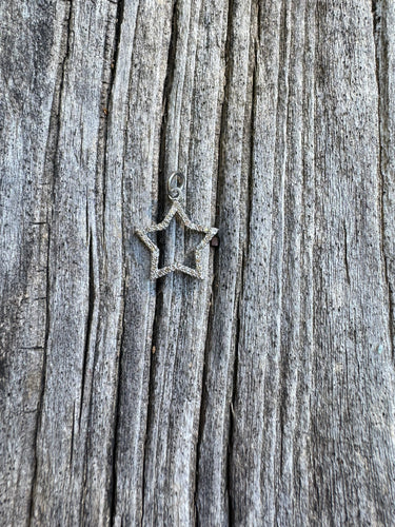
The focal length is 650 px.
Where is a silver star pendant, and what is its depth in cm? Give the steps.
Position in the image: (164, 226)
Edge pixels: (175, 270), (176, 173)
Apparent span = sqrt((176 - 175)**2 + (270 - 173)**2) = 97 px
Actual span ~ 1.8 cm
Depth = focal length * actual span / apparent span = 650 * 1.8 / 97 = 12.1 cm
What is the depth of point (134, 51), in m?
0.12
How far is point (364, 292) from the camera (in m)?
0.12
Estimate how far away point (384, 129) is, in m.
0.12
